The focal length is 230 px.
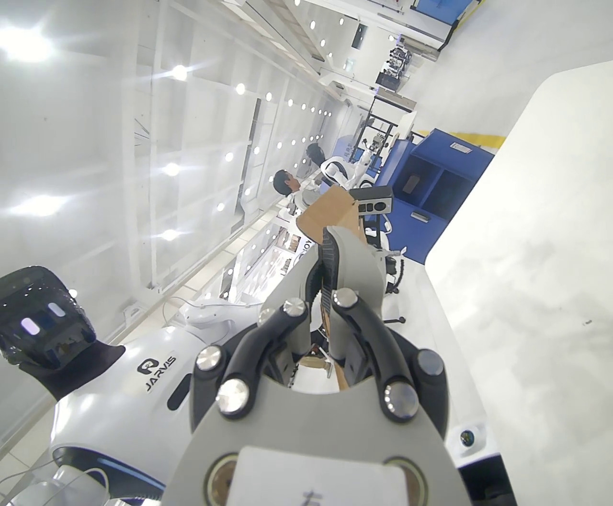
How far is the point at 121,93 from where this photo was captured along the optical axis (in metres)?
2.851

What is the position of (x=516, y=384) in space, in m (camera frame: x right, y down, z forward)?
(0.300, 0.213, 0.328)

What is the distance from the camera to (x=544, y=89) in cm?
51.5

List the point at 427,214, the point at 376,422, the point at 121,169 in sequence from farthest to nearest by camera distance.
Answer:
the point at 121,169 > the point at 427,214 > the point at 376,422

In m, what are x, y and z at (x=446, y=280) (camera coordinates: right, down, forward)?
(0.348, 0.101, 0.611)

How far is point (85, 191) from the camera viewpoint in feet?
9.237

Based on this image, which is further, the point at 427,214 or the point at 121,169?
the point at 121,169

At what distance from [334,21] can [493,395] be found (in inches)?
335.20

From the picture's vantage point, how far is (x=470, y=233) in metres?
0.594

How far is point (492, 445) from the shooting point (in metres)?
0.572

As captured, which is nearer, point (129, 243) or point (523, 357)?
point (523, 357)

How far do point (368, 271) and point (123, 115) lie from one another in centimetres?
434.3

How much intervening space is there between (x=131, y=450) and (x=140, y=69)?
4415 mm

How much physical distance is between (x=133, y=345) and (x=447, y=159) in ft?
4.366

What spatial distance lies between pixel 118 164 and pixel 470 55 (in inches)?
209.24

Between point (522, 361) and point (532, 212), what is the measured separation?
0.908 feet

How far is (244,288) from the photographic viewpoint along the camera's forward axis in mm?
6942

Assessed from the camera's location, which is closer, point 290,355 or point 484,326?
point 290,355

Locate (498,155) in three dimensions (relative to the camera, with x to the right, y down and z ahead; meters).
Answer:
(0.490, -0.233, 0.605)

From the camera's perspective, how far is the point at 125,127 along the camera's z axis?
3.048 metres

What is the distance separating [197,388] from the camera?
0.065 meters

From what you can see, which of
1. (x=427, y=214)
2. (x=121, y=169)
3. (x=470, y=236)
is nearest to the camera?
(x=470, y=236)

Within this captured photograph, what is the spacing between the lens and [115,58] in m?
2.642
